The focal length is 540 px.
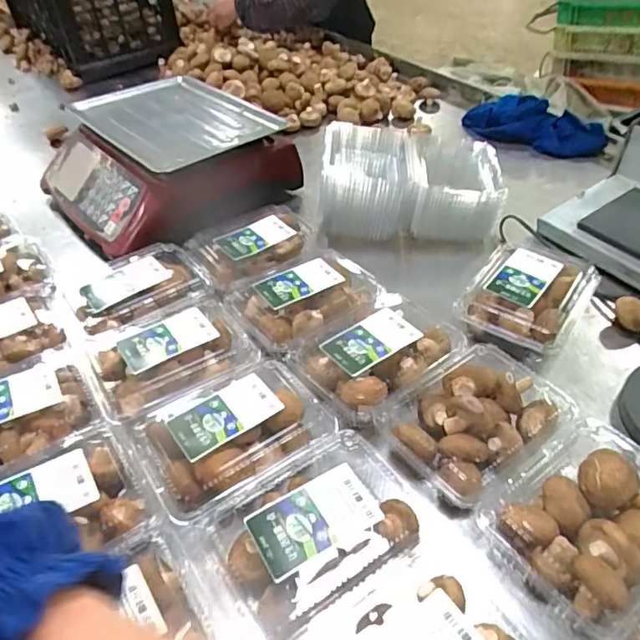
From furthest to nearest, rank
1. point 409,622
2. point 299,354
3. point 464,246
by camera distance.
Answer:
point 464,246 → point 299,354 → point 409,622

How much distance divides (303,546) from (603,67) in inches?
77.28

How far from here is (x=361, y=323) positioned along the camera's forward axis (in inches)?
23.70

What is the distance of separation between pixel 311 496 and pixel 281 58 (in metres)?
1.08

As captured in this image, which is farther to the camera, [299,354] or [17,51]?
[17,51]

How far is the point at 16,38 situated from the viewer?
175.7cm

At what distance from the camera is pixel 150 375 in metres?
0.57

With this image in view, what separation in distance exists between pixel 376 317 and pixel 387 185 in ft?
0.77

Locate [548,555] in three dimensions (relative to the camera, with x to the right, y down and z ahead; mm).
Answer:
(183, 188, 431)

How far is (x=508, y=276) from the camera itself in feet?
2.16

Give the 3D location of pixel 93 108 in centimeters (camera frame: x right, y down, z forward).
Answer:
(-39.9, -37.4, 95.0)

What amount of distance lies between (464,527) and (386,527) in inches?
3.41

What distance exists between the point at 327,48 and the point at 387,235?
0.75m

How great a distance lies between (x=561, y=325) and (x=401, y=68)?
35.00 inches

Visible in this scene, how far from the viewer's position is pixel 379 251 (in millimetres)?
824

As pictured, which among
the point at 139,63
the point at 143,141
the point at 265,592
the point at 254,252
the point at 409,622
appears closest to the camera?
the point at 409,622

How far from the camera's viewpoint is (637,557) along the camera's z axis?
42.0cm

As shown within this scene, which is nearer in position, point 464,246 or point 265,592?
point 265,592

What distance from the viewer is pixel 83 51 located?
1.43m

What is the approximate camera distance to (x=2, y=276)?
71.5 cm

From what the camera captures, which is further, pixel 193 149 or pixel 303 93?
pixel 303 93

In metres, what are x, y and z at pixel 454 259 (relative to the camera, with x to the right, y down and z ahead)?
(0.199, -0.089, 0.792)

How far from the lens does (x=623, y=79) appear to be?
1.76 metres
